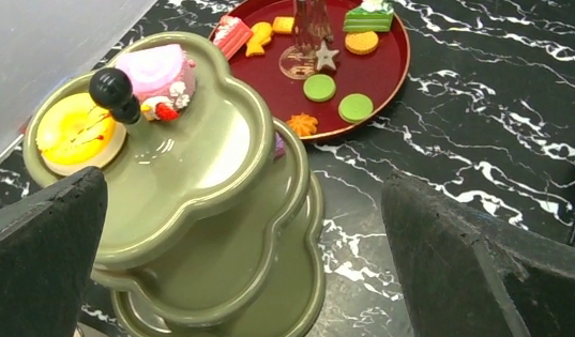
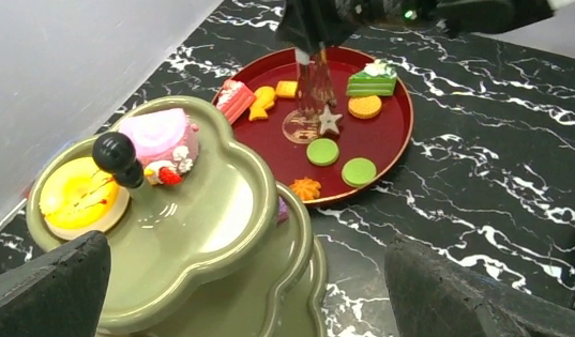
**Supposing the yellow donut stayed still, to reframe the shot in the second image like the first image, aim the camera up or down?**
Down.

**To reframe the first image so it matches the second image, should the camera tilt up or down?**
Up.

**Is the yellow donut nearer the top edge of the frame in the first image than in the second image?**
Yes.

